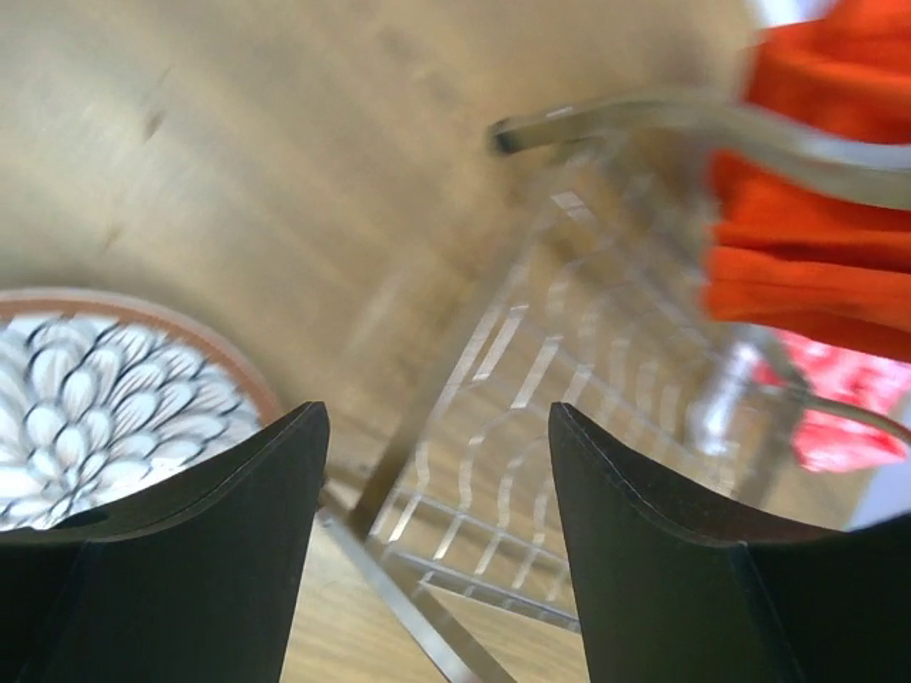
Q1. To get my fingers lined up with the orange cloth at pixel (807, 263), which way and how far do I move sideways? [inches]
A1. 8.1 inches to the right or so.

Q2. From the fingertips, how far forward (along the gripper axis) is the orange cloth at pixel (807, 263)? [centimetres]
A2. Approximately 15.8 centimetres.

